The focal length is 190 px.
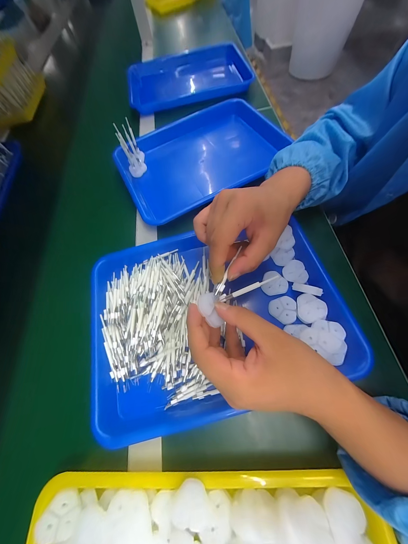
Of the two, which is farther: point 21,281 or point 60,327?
point 60,327

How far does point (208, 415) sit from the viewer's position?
0.21 m

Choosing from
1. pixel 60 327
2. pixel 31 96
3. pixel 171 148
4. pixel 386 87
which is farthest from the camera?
pixel 60 327

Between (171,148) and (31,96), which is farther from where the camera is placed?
(31,96)

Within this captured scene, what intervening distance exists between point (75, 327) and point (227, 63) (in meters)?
1.06

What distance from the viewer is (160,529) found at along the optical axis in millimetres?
182

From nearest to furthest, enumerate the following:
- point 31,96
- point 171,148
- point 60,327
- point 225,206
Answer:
point 225,206
point 171,148
point 31,96
point 60,327

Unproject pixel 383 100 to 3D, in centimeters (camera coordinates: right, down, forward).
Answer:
(22.4, -21.4, 23.6)

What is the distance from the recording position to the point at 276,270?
0.29 metres

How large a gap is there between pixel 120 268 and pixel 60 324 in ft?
1.95

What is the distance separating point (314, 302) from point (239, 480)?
0.688ft

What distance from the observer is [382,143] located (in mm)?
239

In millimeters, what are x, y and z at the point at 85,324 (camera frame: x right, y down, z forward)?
(-471, 207, 753)

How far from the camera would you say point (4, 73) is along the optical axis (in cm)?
49.2

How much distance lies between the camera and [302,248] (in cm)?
28.6

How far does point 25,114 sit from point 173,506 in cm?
91.4

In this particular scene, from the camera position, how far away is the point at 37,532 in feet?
0.59

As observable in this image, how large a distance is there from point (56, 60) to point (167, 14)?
1217 mm

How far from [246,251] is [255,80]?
56.8cm

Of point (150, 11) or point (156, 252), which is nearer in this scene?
point (156, 252)

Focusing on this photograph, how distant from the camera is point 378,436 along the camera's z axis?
148 mm

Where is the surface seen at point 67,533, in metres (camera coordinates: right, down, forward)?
(-0.134, 0.256, 0.186)

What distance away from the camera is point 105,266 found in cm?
30.6
